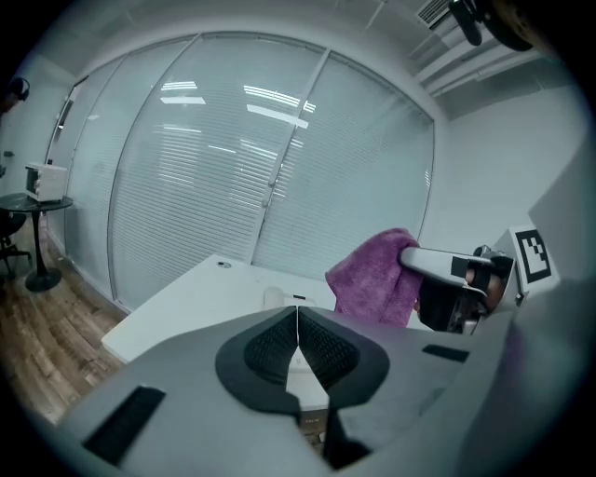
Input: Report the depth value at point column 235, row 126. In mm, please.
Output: about 581 millimetres
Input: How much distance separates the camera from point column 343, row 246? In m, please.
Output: about 0.789 metres
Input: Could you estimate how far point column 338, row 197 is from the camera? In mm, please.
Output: about 737 millimetres
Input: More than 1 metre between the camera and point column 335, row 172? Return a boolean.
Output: false
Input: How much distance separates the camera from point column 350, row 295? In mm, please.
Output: about 156 millimetres
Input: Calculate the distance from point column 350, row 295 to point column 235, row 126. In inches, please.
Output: about 34.3 inches
